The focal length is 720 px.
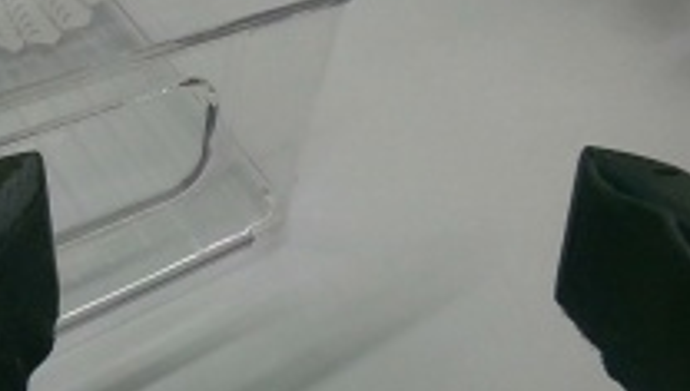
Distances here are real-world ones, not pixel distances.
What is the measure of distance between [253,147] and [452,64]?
0.124 m

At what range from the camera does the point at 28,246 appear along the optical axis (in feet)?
0.286

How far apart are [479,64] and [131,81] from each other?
0.572 ft

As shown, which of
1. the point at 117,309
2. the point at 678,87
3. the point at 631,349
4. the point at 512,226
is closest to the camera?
the point at 631,349

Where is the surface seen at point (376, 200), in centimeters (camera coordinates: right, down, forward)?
(0.8, 0.2, 21.5)

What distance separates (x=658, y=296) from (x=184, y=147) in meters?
0.152

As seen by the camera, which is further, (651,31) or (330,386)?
(651,31)

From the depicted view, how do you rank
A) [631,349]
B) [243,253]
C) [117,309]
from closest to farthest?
1. [631,349]
2. [117,309]
3. [243,253]

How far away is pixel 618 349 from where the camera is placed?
0.093 m

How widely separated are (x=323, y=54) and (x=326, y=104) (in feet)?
0.289

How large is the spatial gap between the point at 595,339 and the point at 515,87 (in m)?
0.179

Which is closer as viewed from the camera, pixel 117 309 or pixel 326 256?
pixel 117 309

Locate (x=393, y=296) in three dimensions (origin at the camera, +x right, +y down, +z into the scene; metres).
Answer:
(0.012, 0.027, 0.193)

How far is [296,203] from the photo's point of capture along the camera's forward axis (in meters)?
0.206

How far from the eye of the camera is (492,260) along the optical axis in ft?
0.686

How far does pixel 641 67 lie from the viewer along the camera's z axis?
291 mm

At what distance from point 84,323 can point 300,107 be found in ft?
0.238

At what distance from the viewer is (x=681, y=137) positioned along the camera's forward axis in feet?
0.874

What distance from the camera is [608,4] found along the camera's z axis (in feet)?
1.041

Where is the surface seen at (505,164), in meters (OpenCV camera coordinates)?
(0.050, -0.010, 0.237)

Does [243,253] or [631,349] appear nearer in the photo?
[631,349]

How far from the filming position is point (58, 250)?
177 millimetres

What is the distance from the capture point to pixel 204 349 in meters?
0.170
